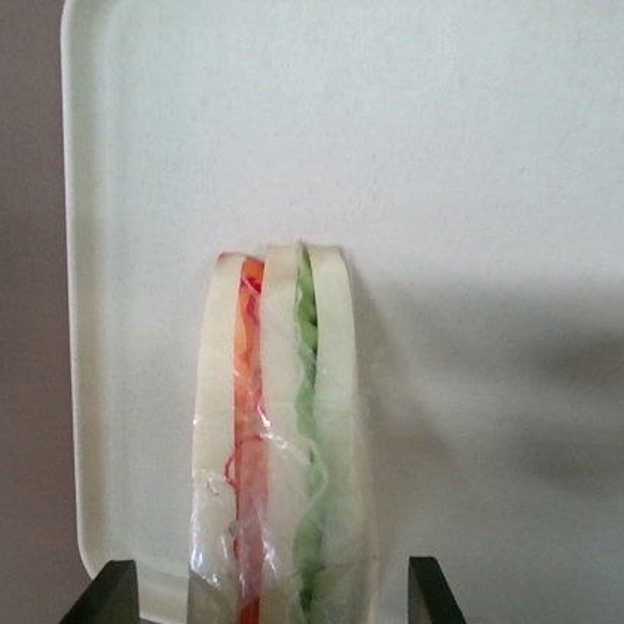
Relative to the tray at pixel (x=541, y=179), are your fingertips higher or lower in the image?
Lower
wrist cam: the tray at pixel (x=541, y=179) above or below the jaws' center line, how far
Up by 106 mm
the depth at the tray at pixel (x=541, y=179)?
178 mm
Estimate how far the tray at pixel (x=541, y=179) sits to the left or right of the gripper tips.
Right by 84 mm
